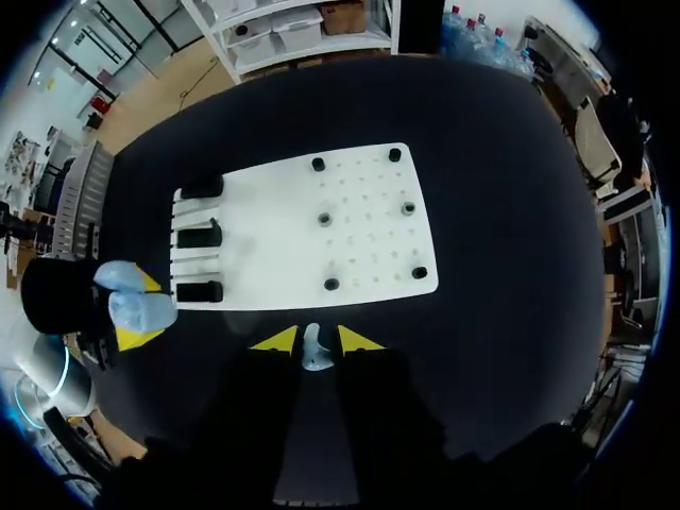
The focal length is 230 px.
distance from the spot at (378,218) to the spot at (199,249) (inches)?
Approximately 7.8 in.
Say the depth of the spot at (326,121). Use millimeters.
Approximately 237 mm.
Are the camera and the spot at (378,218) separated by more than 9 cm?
Yep.
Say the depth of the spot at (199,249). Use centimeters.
Approximately 22.9 cm.
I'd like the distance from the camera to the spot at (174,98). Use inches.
Approximately 54.3 in.
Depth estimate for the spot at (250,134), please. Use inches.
Approximately 9.9 in.
